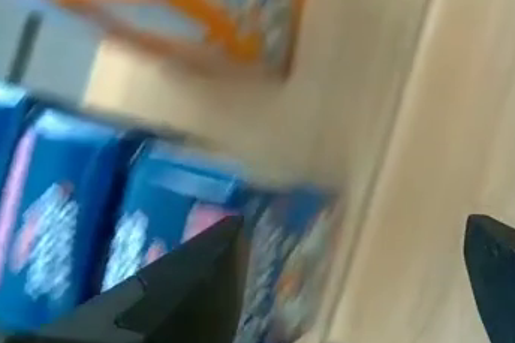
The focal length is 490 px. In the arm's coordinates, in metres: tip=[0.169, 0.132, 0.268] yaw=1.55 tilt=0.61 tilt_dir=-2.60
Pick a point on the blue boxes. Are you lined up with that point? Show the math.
Blue boxes: at (63, 225)
Where the gripper would land, going straight down: (462, 231)
Offset right in the image: about -0.100 m
Offset up in the image: about 0.003 m
Image right, in the arm's axes = (cos(yaw), sin(yaw)) = (cos(1.55), sin(1.55)) = (0.021, 1.000)
Image up, in the arm's axes = (-sin(yaw), cos(yaw)) = (-1.000, 0.021)
Move = offset right * image right + offset up * image up = -0.100 * (0.021, 1.000) + 0.003 * (-1.000, 0.021) = (-0.005, -0.100) m
New position = tip + move = (0.169, 0.132) + (-0.005, -0.100) = (0.164, 0.032) m
Length of the move = sqrt((-0.005)^2 + (-0.100)^2) = 0.100 m
Lined up (within 0.02 m)? 0.100 >= 0.02, so no
